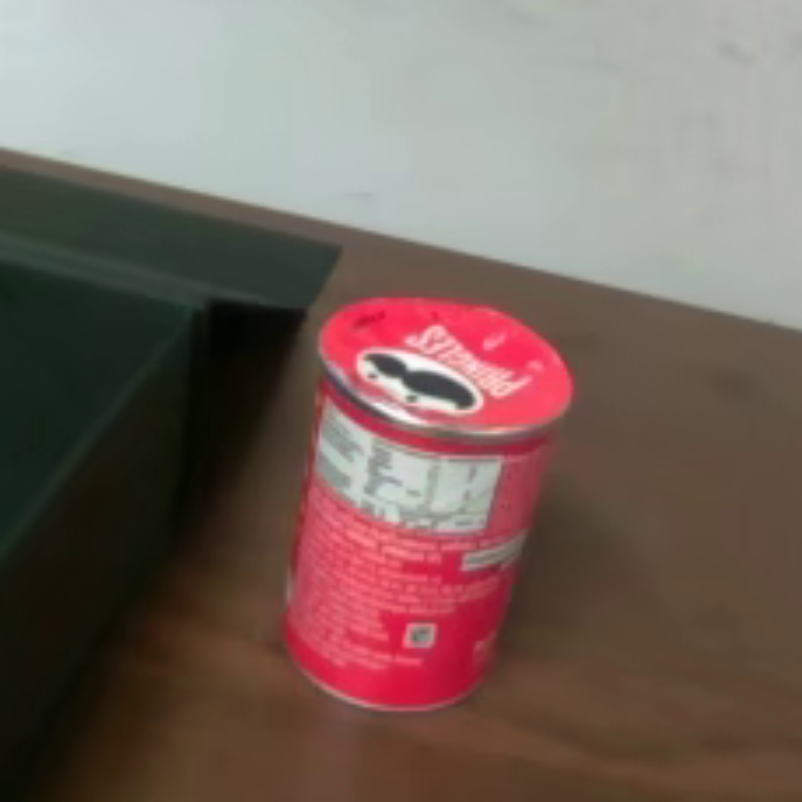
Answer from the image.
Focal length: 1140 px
For the red chip can, is its width over 12 centimetres? (yes/no)
=> no
The red chip can — how long is it? Give it in centimeters. No need to be exact. Don't use digits.
=> twelve centimetres
From the camera, how far is the red chip can? Give it in centimeters. No need to be exact. Don't use digits.
=> thirty centimetres
